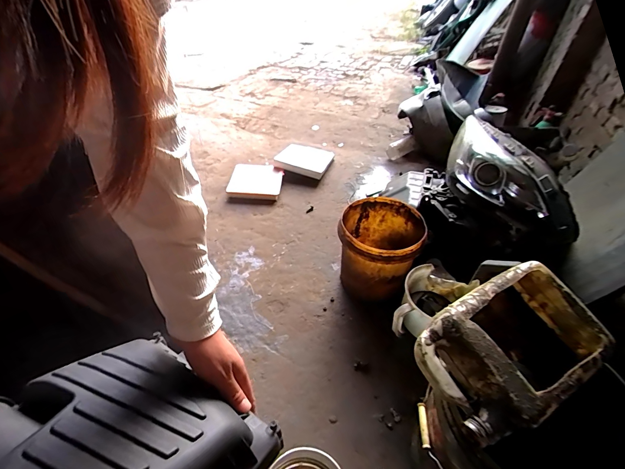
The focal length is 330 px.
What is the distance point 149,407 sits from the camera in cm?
32.4

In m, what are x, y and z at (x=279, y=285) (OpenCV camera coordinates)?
(-0.118, 0.182, 1.176)

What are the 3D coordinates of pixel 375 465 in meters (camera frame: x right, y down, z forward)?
(0.148, 0.541, 0.773)

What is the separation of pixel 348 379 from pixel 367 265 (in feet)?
1.069

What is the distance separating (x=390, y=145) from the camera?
1959 millimetres

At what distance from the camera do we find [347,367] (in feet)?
3.115

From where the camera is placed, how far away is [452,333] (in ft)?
1.657

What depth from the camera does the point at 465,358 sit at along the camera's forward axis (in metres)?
0.494

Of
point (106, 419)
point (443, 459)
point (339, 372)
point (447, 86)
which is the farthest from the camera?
point (447, 86)

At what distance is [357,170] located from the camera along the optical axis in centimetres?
179.0

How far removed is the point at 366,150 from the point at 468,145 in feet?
2.979

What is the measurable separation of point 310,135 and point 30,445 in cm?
214.1

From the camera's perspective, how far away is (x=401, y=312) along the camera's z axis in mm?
826

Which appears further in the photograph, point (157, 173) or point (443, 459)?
point (443, 459)

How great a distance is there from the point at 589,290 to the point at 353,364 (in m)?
0.666

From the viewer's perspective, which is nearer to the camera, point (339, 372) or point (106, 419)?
point (106, 419)

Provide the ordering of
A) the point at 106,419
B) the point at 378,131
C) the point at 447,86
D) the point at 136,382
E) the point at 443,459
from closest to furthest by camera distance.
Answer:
the point at 106,419 → the point at 136,382 → the point at 443,459 → the point at 447,86 → the point at 378,131

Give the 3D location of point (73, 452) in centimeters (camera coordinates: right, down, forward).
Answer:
(-19.9, 18.2, 27.4)

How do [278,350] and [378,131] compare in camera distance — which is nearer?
[278,350]

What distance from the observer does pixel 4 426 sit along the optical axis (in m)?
0.304

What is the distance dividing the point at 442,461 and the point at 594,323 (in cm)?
34.8

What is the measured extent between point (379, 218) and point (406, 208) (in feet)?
0.367

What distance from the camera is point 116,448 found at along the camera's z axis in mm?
284
